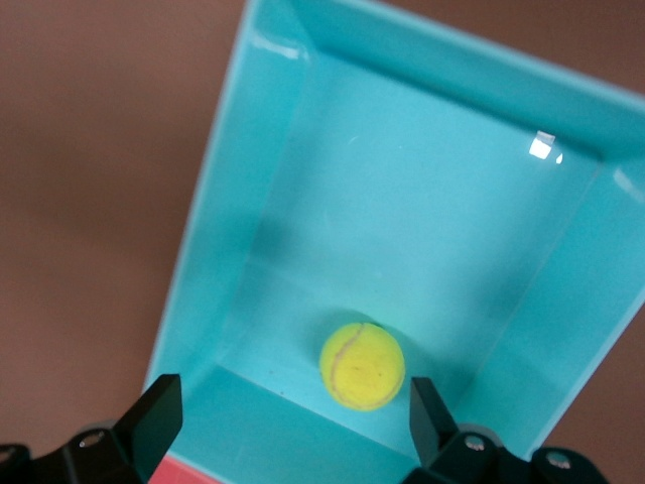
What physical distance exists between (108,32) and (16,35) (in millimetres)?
90

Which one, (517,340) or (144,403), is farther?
(517,340)

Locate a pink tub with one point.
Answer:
[177, 474]

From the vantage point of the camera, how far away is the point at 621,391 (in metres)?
0.308

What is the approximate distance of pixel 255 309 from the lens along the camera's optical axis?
0.355m

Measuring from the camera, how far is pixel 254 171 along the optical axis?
287mm

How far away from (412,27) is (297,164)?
142mm

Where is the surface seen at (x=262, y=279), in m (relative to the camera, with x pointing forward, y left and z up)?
(0.347, 0.055, -0.032)

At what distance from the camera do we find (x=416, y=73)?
0.876 ft

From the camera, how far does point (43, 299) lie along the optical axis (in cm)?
40.5

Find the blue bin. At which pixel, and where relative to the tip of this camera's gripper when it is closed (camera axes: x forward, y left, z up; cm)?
(202, 212), offset (8.2, 6.7, 8.0)

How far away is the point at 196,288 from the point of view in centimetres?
28.4

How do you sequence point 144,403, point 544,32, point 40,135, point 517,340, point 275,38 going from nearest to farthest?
point 144,403, point 275,38, point 544,32, point 517,340, point 40,135

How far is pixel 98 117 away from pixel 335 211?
0.226 meters

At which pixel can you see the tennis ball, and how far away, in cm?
(363, 365), 29.0 cm

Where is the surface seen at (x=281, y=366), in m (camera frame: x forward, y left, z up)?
(0.367, 0.041, -0.116)

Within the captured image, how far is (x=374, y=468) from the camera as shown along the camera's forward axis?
0.340 metres

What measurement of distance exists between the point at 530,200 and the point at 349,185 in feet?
0.447

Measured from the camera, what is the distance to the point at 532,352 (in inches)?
10.45

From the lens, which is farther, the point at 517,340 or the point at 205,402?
the point at 205,402
